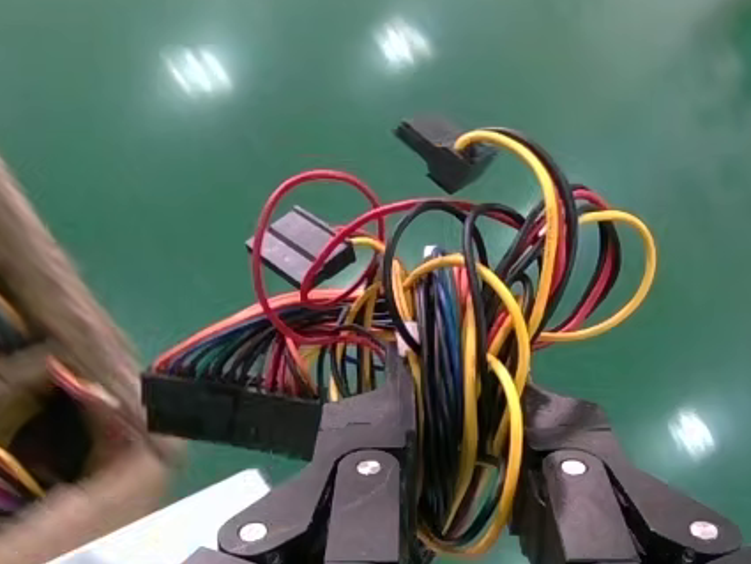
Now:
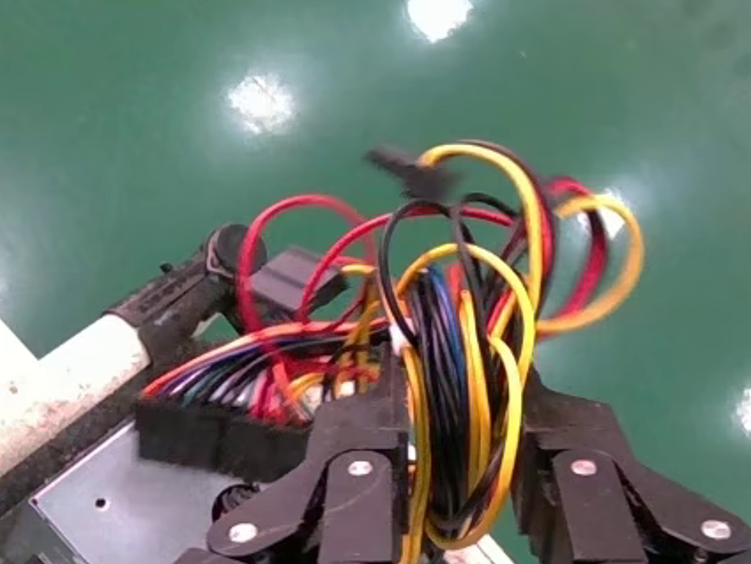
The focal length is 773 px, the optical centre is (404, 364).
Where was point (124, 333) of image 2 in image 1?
hidden
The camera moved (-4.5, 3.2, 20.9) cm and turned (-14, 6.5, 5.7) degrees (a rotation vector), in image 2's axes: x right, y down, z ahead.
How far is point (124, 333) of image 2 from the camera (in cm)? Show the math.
Same point in image 1: hidden, so can't triangulate
Estimated depth ≈ 33.8 cm
